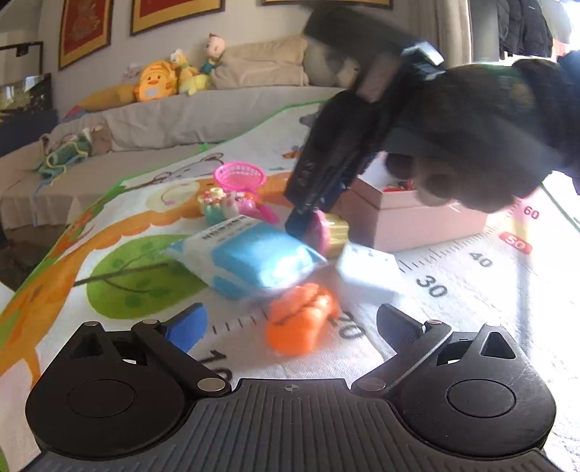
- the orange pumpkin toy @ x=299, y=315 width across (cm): 4
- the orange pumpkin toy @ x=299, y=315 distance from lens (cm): 16
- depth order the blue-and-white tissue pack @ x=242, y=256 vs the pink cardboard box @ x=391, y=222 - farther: pink cardboard box
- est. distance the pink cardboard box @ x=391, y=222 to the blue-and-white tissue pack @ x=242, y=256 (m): 0.15
